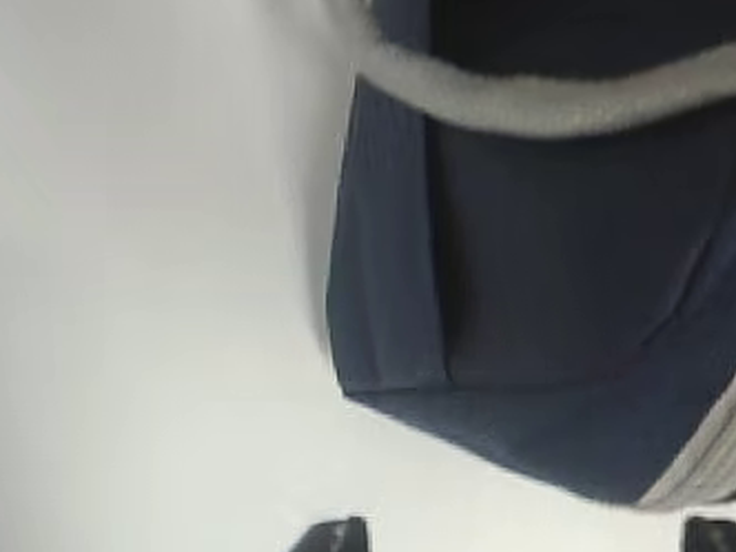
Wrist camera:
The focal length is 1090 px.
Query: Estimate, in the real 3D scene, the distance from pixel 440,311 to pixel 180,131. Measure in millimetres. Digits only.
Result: 194
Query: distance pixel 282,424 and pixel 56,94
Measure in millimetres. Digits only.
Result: 147
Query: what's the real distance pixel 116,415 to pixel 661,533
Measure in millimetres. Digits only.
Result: 212
